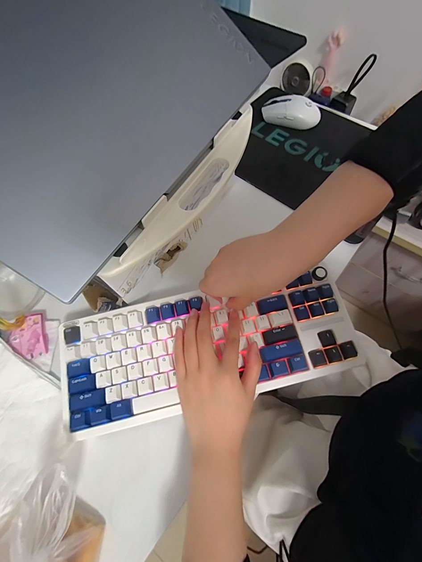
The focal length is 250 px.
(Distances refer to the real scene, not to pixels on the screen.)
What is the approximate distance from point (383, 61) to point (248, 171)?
2.384ft

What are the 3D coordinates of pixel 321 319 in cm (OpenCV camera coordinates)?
(14.0, 4.9, 32.1)

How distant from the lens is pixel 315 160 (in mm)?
476

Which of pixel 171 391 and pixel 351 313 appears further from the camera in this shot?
pixel 351 313

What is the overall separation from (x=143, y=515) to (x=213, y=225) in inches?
15.03

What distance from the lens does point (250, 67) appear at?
12.20 inches

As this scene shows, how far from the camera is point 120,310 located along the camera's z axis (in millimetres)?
332

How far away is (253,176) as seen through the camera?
0.458m

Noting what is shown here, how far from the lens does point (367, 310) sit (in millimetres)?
1099

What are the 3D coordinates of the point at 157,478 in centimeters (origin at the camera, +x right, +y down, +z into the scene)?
(-6.1, 22.5, 28.9)

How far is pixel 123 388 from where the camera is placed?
30.0 cm

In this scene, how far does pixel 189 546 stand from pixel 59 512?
12.4 centimetres

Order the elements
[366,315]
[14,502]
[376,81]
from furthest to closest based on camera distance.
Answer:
[366,315] → [376,81] → [14,502]

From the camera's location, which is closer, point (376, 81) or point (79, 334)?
point (79, 334)

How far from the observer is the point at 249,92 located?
0.333 meters

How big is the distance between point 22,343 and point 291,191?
1.536 ft

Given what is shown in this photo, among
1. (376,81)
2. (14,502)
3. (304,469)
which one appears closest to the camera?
(14,502)

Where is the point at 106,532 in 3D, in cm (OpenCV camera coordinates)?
(-10.9, 26.3, 26.5)

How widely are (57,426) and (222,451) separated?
207mm

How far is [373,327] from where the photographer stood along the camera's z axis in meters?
1.107

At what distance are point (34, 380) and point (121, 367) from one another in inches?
4.58

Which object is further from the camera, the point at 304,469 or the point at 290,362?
the point at 304,469

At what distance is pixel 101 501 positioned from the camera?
0.279m
